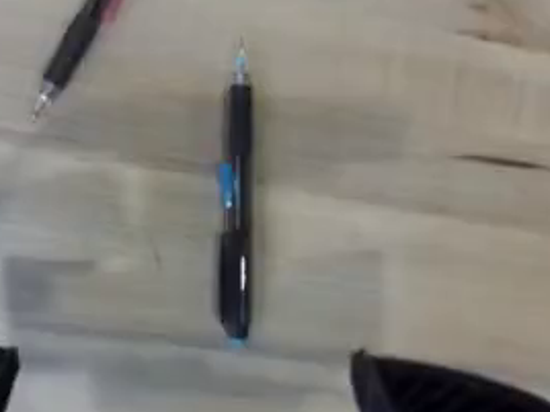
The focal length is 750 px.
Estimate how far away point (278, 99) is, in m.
0.373
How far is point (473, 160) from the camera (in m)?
0.395
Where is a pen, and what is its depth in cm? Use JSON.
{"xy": [237, 169], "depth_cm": 36.9}
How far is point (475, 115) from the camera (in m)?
0.390
